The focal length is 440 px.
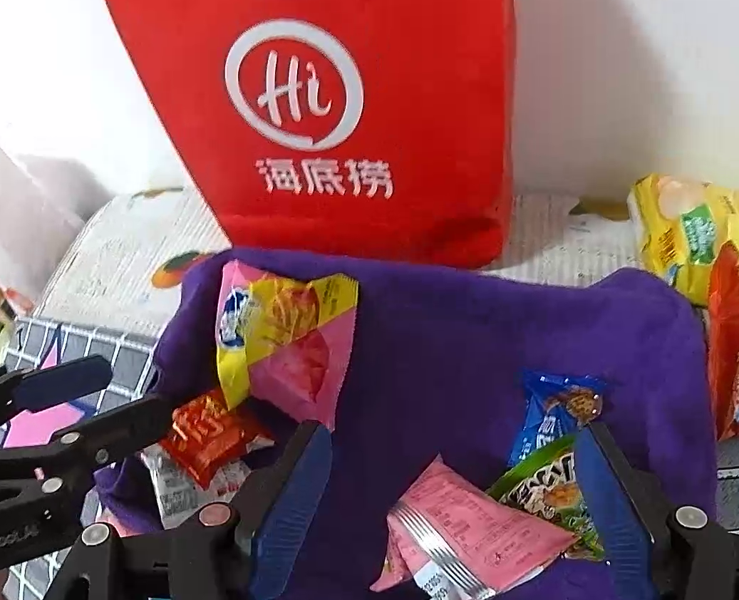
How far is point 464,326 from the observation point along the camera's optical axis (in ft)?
0.883

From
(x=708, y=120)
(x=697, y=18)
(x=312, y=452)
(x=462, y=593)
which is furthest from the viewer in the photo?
(x=708, y=120)

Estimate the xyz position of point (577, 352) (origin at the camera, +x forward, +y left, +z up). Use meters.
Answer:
(0.240, -0.124, -0.031)

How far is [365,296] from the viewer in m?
0.293

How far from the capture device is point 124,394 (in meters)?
0.307

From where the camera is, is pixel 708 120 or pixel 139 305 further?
pixel 139 305

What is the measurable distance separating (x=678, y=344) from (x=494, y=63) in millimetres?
184

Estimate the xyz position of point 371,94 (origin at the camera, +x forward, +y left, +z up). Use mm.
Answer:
(208, 2, 105)

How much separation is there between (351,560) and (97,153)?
53.6 centimetres

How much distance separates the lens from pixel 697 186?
0.820 ft

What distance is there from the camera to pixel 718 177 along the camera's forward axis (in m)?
0.286

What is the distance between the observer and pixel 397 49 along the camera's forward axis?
183 millimetres

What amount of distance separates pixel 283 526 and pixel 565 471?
15.1 cm

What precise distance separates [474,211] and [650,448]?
0.175 meters

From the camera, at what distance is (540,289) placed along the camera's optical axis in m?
0.252

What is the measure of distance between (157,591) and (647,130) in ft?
1.295

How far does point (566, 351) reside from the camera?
243 mm

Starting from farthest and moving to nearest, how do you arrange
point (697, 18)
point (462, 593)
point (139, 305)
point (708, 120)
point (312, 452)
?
point (139, 305), point (708, 120), point (697, 18), point (462, 593), point (312, 452)

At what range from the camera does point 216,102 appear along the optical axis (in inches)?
9.31

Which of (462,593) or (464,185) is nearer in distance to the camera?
(462,593)

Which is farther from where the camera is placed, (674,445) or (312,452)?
(674,445)

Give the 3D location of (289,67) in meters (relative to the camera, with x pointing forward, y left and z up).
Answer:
(0.204, 0.047, 0.120)

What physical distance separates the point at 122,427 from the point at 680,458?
0.832ft
